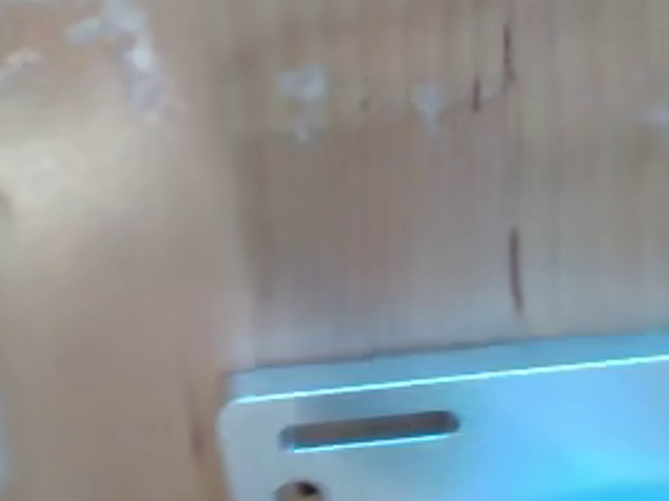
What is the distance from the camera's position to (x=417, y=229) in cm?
23.1

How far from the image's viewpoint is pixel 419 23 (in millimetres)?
212

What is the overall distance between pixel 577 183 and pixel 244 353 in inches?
2.39

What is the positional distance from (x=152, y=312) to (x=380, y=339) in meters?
0.04

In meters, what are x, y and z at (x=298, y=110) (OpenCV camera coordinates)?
(-0.005, -0.021, 0.219)

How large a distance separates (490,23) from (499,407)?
6.7 centimetres

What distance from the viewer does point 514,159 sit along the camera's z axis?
0.23 m

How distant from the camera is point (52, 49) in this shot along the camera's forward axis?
212 mm

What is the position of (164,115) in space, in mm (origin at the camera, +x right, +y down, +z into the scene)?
(-25, -20, 219)

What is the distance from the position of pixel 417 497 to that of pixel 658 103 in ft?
0.26

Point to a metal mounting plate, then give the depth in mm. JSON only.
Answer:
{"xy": [572, 426], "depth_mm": 248}

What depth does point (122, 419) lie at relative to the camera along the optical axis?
0.25 meters

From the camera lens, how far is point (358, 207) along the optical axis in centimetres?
22.9

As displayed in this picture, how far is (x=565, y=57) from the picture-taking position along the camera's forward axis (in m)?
0.22

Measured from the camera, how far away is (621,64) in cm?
21.7
